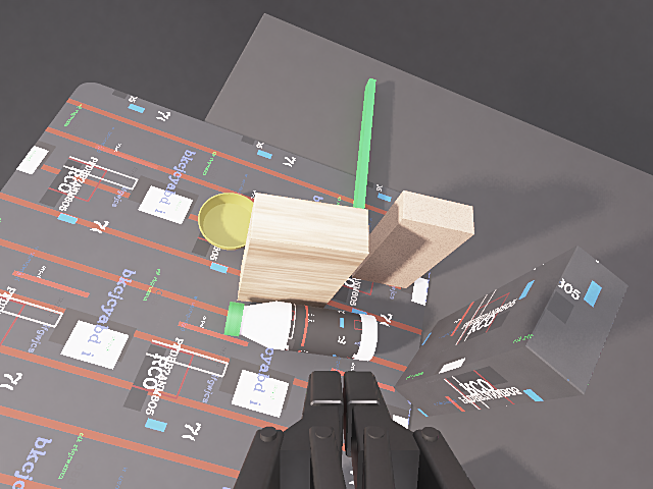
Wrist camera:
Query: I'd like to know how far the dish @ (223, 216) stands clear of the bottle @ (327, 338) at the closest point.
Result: 2 inches
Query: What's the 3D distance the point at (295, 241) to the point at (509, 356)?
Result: 6 inches
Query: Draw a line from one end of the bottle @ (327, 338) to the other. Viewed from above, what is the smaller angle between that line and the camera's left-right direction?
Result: 5°
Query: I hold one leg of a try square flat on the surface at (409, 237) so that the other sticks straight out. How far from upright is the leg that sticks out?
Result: 90°
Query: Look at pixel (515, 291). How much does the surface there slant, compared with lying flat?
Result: 90°
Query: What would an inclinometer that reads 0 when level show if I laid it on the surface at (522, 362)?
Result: 90°
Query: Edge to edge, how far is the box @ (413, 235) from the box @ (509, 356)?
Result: 2 inches
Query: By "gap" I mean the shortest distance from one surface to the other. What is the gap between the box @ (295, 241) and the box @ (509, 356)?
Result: 4 inches
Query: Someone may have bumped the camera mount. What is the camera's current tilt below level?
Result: 61°
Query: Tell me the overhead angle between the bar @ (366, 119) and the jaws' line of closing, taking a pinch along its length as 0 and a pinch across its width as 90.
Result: 83°
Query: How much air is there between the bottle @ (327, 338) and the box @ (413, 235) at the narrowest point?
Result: 2 inches
